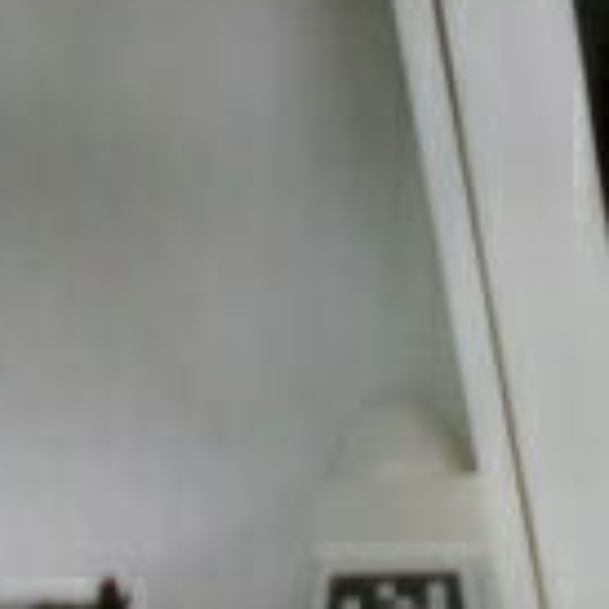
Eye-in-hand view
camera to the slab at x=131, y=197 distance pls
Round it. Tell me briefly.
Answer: From where the picture was taken, the slab at x=131, y=197 is about 16 centimeters away.
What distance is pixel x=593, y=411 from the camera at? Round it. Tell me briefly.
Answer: The z-distance from the camera to pixel x=593, y=411 is 12 centimeters.
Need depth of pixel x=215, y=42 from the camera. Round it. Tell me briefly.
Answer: Pixel x=215, y=42 sits 15 centimeters from the camera.
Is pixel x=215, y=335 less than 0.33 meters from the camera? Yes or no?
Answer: Yes
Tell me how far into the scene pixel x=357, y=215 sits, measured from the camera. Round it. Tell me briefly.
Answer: From the lens, pixel x=357, y=215 is about 15 centimeters away.
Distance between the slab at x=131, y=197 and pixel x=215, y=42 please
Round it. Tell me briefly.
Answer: The estimated distance from pixel x=215, y=42 to the slab at x=131, y=197 is 3 centimeters.
